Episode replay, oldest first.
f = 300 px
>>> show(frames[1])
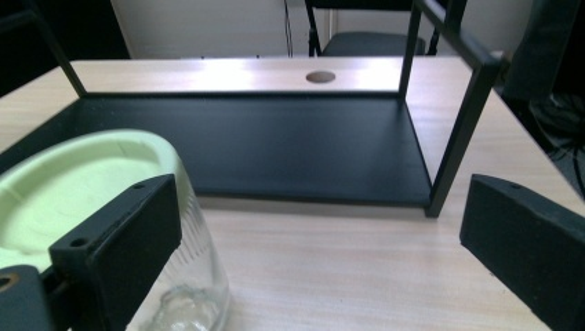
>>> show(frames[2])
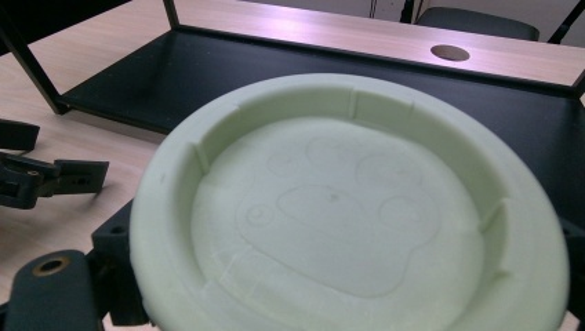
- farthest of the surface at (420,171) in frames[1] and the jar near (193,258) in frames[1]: The surface at (420,171) in frames[1].
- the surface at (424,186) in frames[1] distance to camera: 277 mm.
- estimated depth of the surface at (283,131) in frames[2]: 112 mm.
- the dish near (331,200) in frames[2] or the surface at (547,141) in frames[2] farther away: The surface at (547,141) in frames[2].
